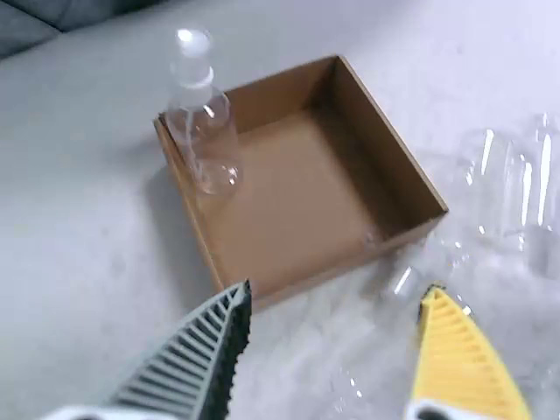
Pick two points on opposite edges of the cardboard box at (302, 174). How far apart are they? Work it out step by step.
Actual size ≈ 15.6 cm
Edges: (266, 77), (339, 272)
Size in pixels = sqrt((339 - 266)^2 + (272 - 77)^2) = 208 px
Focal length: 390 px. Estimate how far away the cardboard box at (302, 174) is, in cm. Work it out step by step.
Depth = focal length * actual size / size in pixels = 390 * 15.6 / 208 = 29.2 cm
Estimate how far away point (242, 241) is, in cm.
29.9
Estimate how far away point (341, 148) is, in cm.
32.4
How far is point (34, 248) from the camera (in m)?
0.310
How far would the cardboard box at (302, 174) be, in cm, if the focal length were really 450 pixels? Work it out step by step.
Depth = focal length * actual size / size in pixels = 450 * 15.6 / 208 = 33.8 cm
